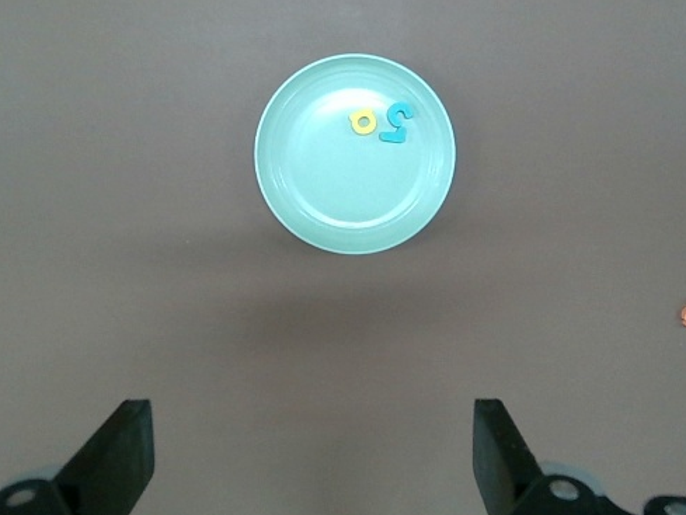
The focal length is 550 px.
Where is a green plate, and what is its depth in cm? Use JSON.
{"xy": [355, 136], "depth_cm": 55.3}
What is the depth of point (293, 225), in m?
0.550
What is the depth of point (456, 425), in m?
0.617
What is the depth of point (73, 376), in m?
0.586
